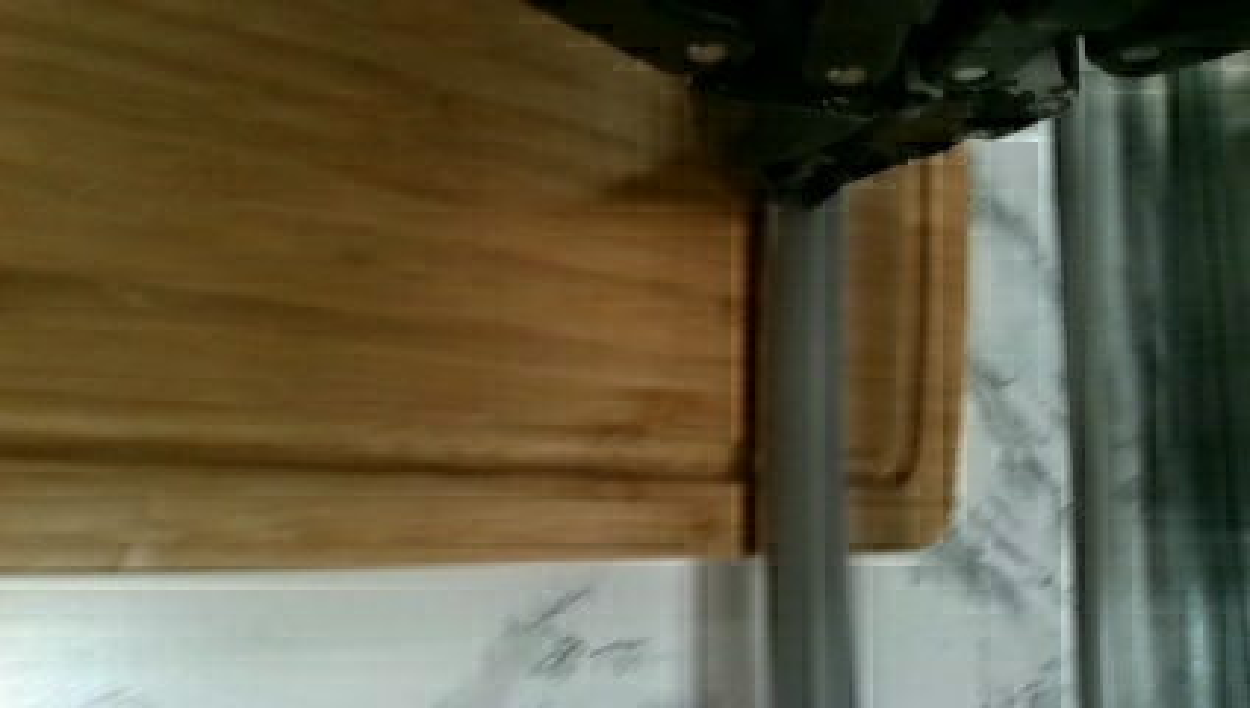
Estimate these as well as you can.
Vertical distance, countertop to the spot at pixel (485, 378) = 18 mm
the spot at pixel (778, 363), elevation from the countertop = 27 mm
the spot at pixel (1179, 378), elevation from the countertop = 15 mm
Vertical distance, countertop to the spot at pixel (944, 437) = 20 mm
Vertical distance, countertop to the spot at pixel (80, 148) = 17 mm
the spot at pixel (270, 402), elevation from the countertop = 17 mm
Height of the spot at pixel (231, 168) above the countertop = 18 mm
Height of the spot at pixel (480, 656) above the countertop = 0 mm
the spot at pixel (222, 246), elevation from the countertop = 17 mm
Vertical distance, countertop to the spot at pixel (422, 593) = 0 mm
